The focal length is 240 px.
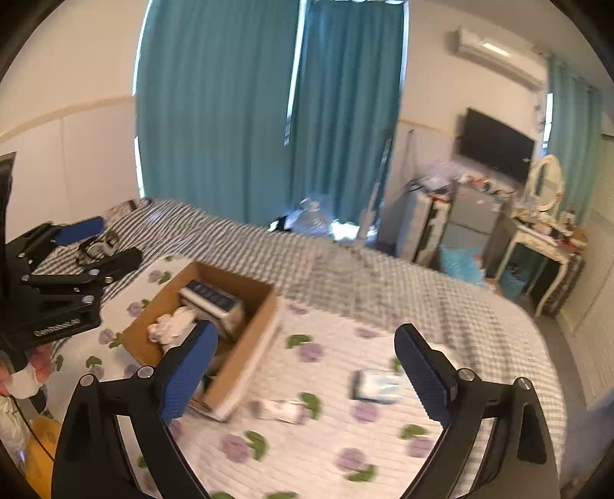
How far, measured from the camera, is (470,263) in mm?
1272

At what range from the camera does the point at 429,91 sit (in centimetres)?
139.3

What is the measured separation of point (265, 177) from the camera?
182.6 centimetres

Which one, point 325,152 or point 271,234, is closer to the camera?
point 271,234

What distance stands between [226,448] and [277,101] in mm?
2053

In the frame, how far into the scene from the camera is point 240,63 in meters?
1.053

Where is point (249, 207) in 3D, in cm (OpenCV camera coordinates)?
(-43.3, -38.2, 174.8)

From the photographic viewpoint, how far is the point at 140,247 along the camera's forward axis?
63.4 centimetres

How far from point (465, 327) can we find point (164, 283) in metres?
0.709

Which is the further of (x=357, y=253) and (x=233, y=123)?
(x=233, y=123)

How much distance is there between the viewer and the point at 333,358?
38.3 cm

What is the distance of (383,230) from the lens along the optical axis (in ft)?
7.034

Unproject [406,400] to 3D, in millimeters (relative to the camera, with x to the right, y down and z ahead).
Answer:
(169, 241, 321)

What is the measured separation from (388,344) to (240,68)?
63.03 inches

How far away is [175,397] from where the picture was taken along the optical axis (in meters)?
0.068

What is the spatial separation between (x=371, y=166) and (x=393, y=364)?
6.349ft

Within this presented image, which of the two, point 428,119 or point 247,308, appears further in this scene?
point 428,119

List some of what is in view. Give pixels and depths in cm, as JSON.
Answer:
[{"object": "flowered quilt", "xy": [307, 441], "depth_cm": 26.7}, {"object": "pale blue-and-white packet", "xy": [378, 385], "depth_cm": 32.9}]
